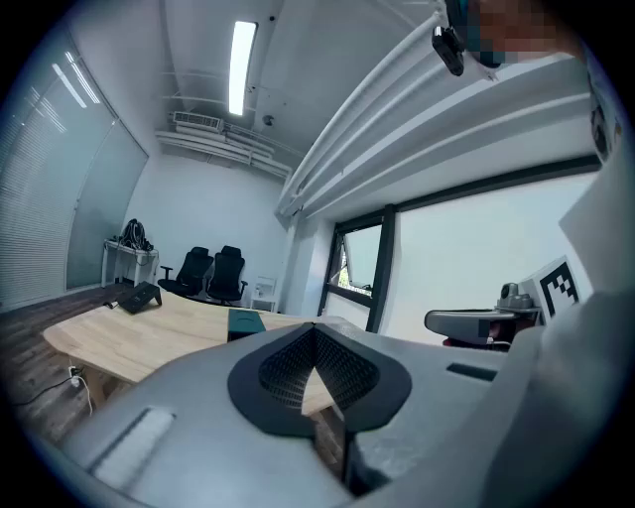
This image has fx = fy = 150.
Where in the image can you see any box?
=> [246, 322]
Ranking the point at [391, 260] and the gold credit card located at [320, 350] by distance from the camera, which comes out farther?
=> I don't see any gold credit card in this image.
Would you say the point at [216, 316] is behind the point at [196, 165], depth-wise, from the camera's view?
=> nope
